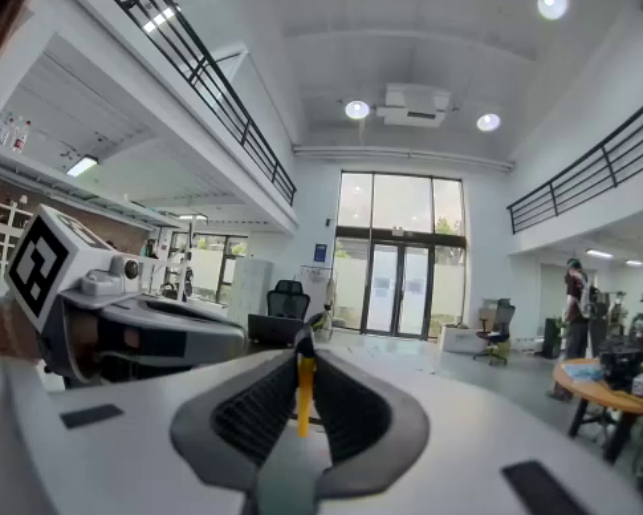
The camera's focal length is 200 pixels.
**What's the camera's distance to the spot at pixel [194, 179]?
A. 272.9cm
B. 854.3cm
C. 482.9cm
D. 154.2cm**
A.

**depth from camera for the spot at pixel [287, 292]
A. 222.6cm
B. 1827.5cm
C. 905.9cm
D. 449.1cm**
A.

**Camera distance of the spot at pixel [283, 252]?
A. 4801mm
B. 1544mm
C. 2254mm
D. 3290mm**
A.

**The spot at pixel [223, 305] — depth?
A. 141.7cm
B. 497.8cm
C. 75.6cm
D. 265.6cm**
B.

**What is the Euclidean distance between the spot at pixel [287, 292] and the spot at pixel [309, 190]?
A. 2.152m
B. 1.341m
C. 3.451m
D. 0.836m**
C.

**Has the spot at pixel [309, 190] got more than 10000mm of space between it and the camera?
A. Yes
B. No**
B.

